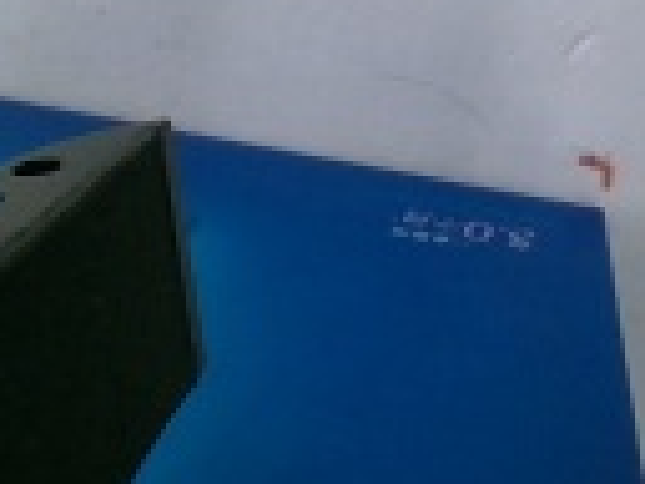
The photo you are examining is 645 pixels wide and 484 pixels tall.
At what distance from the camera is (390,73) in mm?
276

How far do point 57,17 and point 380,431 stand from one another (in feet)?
0.48

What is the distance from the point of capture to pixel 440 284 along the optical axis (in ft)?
0.77

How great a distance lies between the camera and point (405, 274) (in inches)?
9.31

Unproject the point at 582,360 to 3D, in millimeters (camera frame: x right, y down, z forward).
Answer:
(50, 23, 212)

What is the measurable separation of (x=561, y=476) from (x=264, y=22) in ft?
0.47

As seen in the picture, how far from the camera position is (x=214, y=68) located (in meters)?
0.28

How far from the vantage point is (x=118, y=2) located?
0.918 feet

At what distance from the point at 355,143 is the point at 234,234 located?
53 millimetres

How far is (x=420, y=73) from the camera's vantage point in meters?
0.28

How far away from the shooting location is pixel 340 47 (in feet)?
0.90

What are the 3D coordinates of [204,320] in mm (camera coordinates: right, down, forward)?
(-20, 14, 214)

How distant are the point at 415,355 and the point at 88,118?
121mm

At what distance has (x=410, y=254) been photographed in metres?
0.24

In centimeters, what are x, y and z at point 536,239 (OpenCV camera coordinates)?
(5.0, 0.0, 25.8)

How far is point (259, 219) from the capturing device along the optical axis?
9.98 inches
